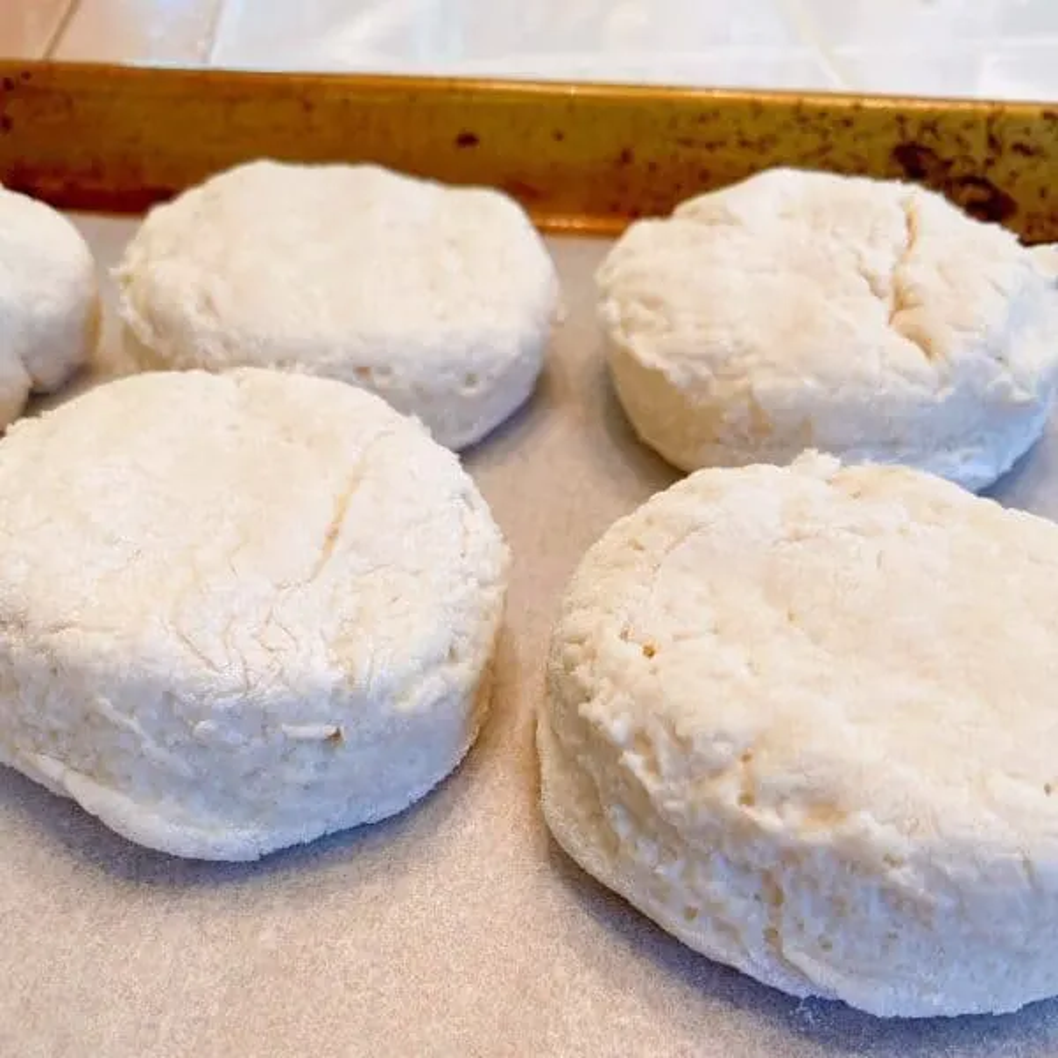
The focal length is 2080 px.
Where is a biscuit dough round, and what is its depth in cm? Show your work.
Location: (350, 286)
Endpoints: (124, 258), (551, 318)
Size in pixels = √((551 - 124)² + (318 - 258)²) = 431 px
Actual size ≈ 6.6 cm
Depth = focal length × actual size / size in pixels = 2080 × 6.6 / 431 = 31.9 cm
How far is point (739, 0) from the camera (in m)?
0.420
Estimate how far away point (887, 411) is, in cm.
29.9
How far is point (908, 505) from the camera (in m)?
0.277
